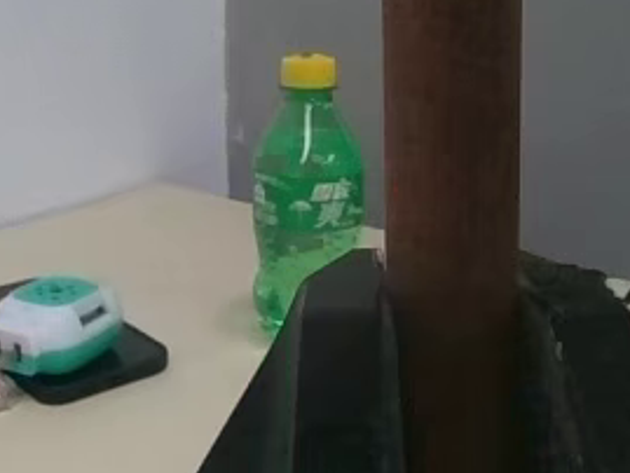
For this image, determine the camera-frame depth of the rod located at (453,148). 0.08 m
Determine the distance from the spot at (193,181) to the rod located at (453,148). 0.82 m
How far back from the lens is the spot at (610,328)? 0.08 m
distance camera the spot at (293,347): 0.08 m
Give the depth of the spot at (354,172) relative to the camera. 0.49 m
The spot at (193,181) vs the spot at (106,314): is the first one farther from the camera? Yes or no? yes
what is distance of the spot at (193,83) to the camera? 0.86 m
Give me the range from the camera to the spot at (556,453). 0.07 m
